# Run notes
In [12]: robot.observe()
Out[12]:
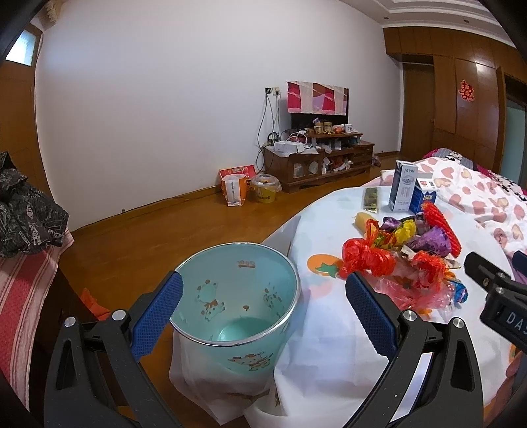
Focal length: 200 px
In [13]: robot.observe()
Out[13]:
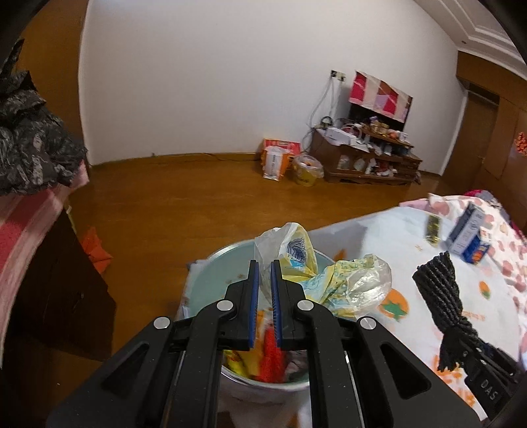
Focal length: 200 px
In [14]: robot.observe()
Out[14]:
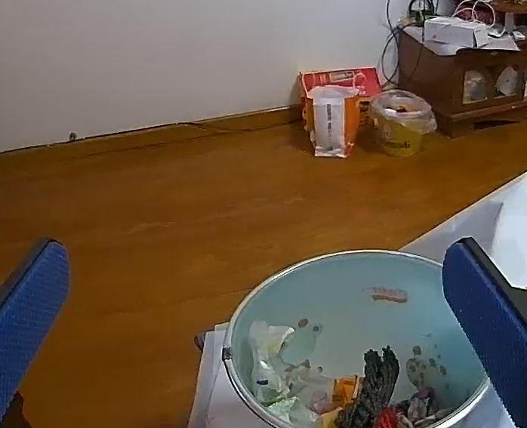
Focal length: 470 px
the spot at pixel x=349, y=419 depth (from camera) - 0.42 m
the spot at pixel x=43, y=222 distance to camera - 1.63 m
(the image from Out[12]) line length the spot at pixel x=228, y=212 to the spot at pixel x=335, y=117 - 1.77 m
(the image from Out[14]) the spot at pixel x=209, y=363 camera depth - 0.63 m
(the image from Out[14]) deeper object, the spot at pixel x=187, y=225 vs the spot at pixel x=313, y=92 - The spot at pixel x=313, y=92
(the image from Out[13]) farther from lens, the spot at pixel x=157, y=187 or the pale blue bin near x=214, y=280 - The spot at pixel x=157, y=187
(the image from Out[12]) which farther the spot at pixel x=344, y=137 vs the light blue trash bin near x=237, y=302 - The spot at pixel x=344, y=137
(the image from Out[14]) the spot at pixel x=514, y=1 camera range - 1.73 m
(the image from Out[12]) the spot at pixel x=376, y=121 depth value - 2.90 m
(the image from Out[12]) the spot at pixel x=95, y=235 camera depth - 1.50 m
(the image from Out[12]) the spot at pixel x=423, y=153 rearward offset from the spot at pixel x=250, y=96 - 1.07 m
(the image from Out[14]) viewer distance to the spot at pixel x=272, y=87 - 2.13 m
